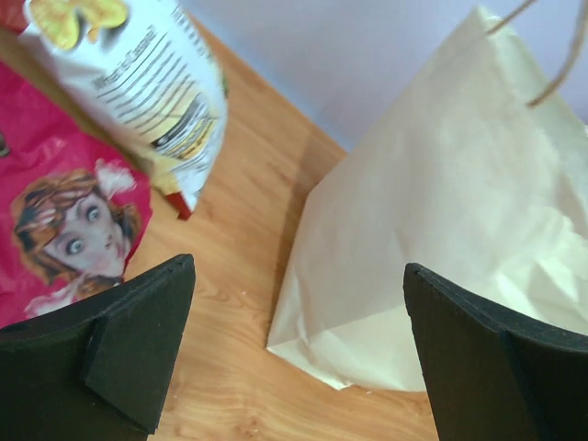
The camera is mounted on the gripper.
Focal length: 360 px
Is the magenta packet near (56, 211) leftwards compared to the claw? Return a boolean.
True
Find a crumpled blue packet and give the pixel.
I can't answer that: there isn't a crumpled blue packet in the photo.
